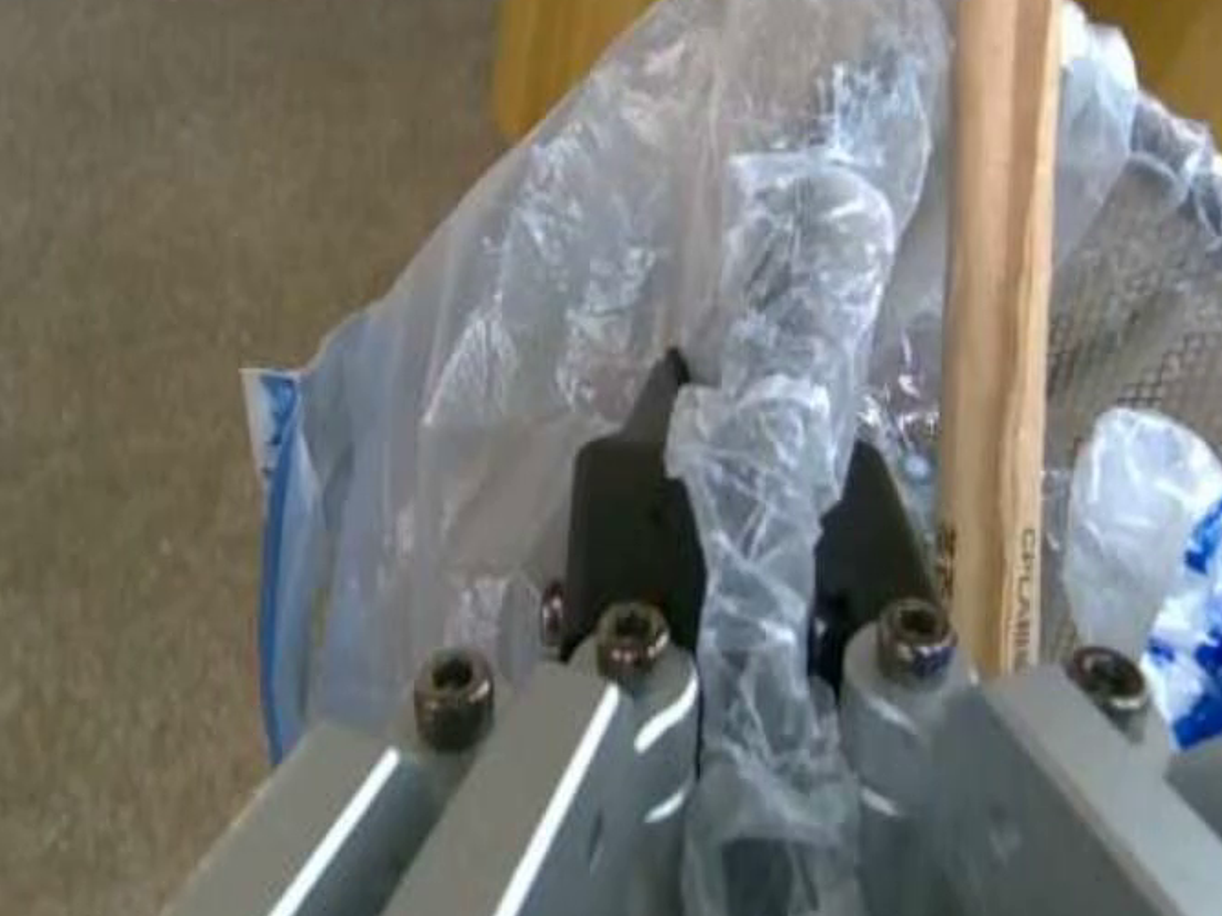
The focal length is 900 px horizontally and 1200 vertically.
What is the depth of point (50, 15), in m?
0.67
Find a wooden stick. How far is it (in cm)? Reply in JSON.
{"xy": [1003, 570], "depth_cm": 13.3}
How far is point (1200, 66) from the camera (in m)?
0.82
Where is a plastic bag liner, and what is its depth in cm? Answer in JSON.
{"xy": [728, 200], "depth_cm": 13.2}
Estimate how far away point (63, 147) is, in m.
0.60
